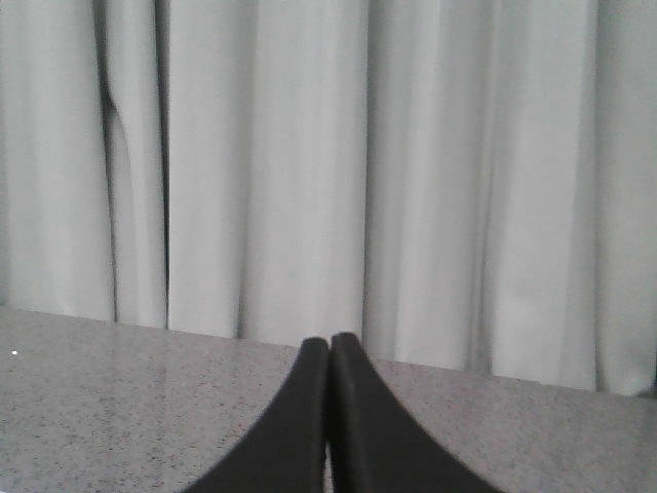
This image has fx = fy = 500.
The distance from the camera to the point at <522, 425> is 0.528 meters.
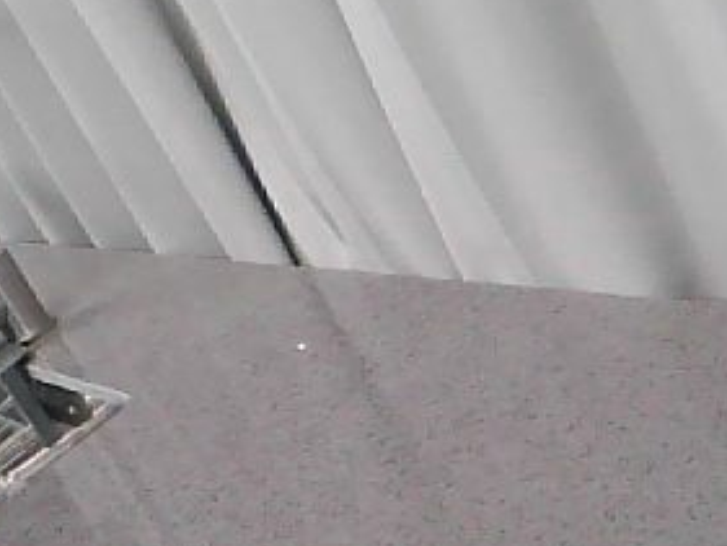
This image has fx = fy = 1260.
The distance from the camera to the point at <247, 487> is 0.801 meters.
